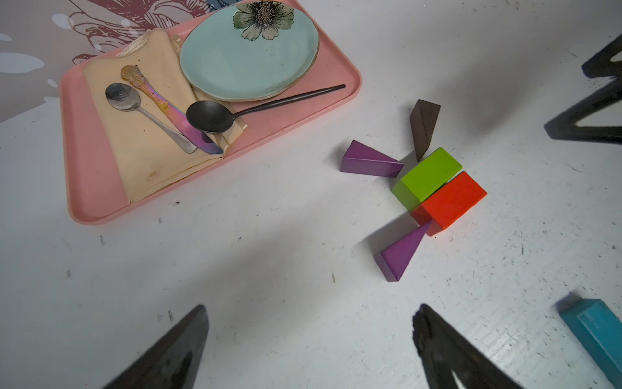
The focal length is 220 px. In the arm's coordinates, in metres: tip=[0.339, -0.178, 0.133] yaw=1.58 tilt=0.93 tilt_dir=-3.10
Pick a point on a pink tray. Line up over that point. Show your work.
Pink tray: pixel (96, 192)
Going straight down, the gripper lands at: (314, 309)
Error right in the image ≈ -0.257 m
Error up in the image ≈ 0.115 m
Image right, in the arm's axes = (cos(yaw), sin(yaw)) = (cos(1.58), sin(1.58)) = (-0.009, 1.000)
Image up, in the arm's axes = (-sin(yaw), cos(yaw)) = (-1.000, -0.009)
Move = error right × image right + error up × image up = -0.257 × (-0.009, 1.000) + 0.115 × (-1.000, -0.009) = (-0.113, -0.258) m
Target = tip + move = (0.339, -0.178) + (-0.113, -0.258) = (0.226, -0.436) m
Distance to move = √((-0.113)² + (-0.258)²) = 0.282 m
Lined up before moving (within 0.02 m)? 0.282 ≥ 0.02, so no
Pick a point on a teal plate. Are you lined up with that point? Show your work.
Teal plate: pixel (249, 52)
Going straight down, the gripper lands at: (314, 309)
Error right in the image ≈ -0.094 m
Error up in the image ≈ 0.324 m
Image right, in the arm's axes = (cos(yaw), sin(yaw)) = (cos(1.58), sin(1.58)) = (-0.009, 1.000)
Image up, in the arm's axes = (-sin(yaw), cos(yaw)) = (-1.000, -0.009)
Move = error right × image right + error up × image up = -0.094 × (-0.009, 1.000) + 0.324 × (-1.000, -0.009) = (-0.323, -0.097) m
Target = tip + move = (0.339, -0.178) + (-0.323, -0.097) = (0.016, -0.275) m
Distance to move = √((-0.323)² + (-0.097)²) = 0.337 m
Lined up (within 0.02 m)? 0.337 ≥ 0.02, so no
